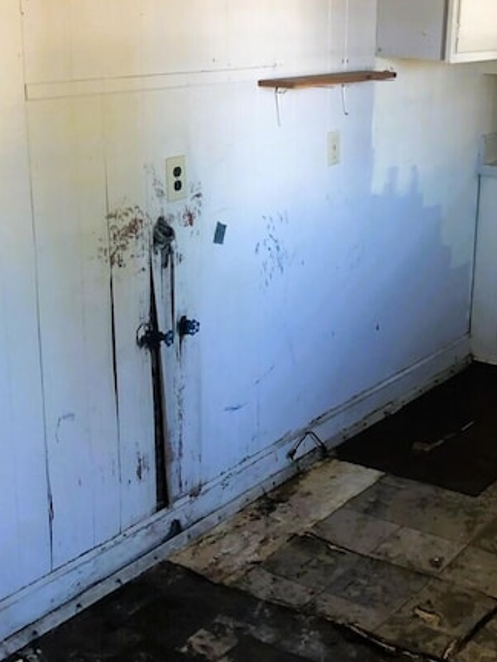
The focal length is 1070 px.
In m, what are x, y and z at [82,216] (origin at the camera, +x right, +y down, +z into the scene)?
(-0.43, -0.29, 2.79)

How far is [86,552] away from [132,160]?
1.08 m

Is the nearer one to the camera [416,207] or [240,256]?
[240,256]

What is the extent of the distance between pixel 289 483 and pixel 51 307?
1307 millimetres

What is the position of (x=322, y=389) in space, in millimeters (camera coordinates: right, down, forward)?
(273, 216, 3926)

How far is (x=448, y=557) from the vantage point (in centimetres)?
323

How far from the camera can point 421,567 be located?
3.17 m

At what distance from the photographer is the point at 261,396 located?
3.61 m

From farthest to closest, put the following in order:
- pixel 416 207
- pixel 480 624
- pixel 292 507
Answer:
1. pixel 416 207
2. pixel 292 507
3. pixel 480 624

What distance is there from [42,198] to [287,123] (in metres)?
1.07

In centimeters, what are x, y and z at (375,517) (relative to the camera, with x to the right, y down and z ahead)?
(41, 60, 348)

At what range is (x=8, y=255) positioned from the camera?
2.61m

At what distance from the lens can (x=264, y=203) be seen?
3426 millimetres

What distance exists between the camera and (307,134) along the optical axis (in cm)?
356

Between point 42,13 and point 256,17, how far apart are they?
0.86 m

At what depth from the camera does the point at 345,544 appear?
3.30 meters

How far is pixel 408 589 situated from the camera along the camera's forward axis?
305cm

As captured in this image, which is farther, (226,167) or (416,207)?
(416,207)

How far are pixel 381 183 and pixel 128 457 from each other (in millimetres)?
1539

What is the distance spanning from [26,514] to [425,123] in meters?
2.30

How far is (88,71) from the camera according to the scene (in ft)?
8.91

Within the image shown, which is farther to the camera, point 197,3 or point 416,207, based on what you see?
point 416,207

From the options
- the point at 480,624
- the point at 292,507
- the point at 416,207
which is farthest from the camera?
the point at 416,207
